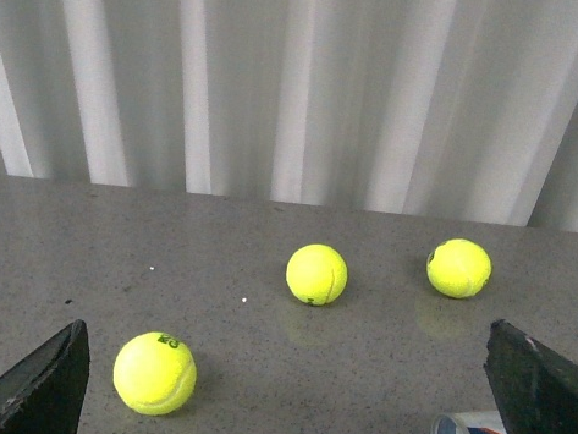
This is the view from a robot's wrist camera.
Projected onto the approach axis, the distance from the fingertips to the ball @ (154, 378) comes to 0.196 meters.
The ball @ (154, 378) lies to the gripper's left.
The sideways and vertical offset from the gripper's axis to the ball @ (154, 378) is 0.074 meters to the left and 0.212 meters down.
